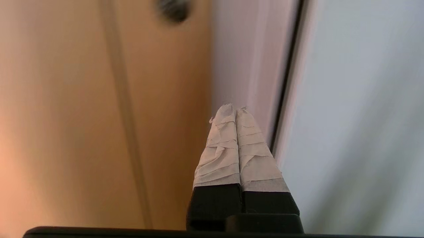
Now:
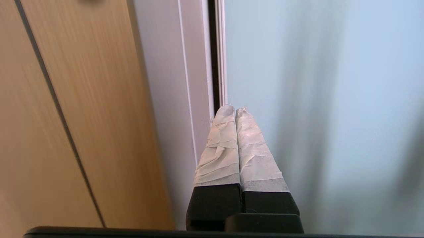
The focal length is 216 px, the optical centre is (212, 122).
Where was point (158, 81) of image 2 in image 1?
[223, 87]
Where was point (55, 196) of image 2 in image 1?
[112, 181]
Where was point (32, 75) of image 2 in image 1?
[110, 76]
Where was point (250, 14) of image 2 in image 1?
[349, 28]
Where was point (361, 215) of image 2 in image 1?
out of view
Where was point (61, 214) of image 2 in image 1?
[115, 196]
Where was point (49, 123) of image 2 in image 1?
[117, 121]
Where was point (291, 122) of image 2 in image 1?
[361, 157]
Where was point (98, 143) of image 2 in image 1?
[156, 148]
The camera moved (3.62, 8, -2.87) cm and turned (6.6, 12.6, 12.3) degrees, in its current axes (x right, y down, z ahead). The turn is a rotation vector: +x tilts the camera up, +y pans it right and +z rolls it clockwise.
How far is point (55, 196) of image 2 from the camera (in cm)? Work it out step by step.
Match in image 1: (112, 181)
Lens distortion: small
Without the rotation = (112, 181) rotated by (-6.6, -12.6, -12.3) degrees = (62, 249)
Shift in y = 249 - 196 = 53 px
Pixels from centre = 249 - 122 = 127 px
Depth = (focal length * move down - pixels from centre * move ahead) / shift = (216 * 8 - 127 * (-2.87)) / 53 = (1728 - (-364.49)) / 53 = 2092.49 / 53 = 39.5 cm
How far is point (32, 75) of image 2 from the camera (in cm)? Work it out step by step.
Match in image 1: (110, 76)
Lens distortion: small
Without the rotation = (110, 76) rotated by (-6.6, -12.6, -12.3) degrees = (40, 128)
Shift in y = 128 - 75 = 53 px
Pixels from centre = 128 - 122 = 6 px
Depth = (focal length * move down - pixels from centre * move ahead) / shift = (216 * 8 - 6 * (-2.87)) / 53 = (1728 - (-17.22)) / 53 = 1745.22 / 53 = 32.9 cm
